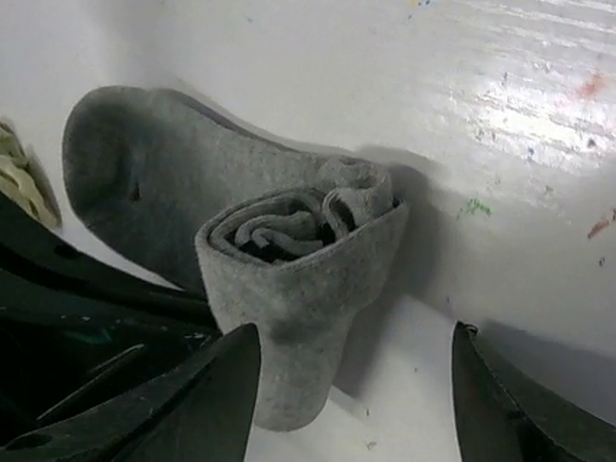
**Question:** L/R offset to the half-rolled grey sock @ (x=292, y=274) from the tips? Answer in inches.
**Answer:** left 0.6

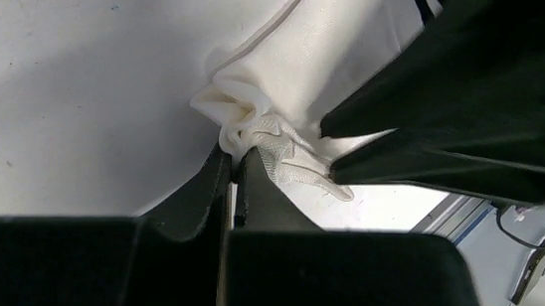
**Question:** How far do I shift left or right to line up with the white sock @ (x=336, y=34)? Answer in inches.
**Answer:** right 1.6

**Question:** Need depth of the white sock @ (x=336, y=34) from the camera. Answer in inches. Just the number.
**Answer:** 6.5

